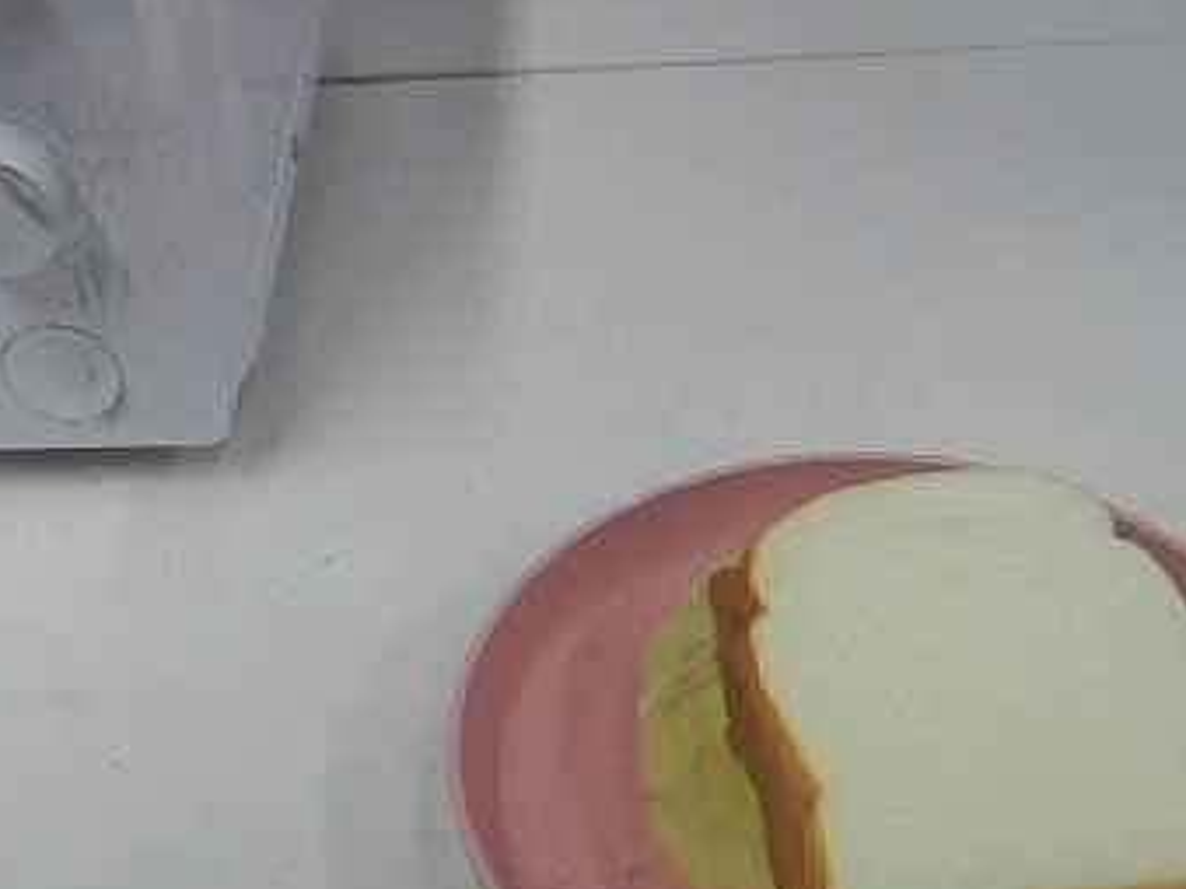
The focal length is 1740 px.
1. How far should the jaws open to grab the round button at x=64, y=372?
About 3.5 centimeters.
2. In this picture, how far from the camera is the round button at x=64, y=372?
About 52.0 centimeters.
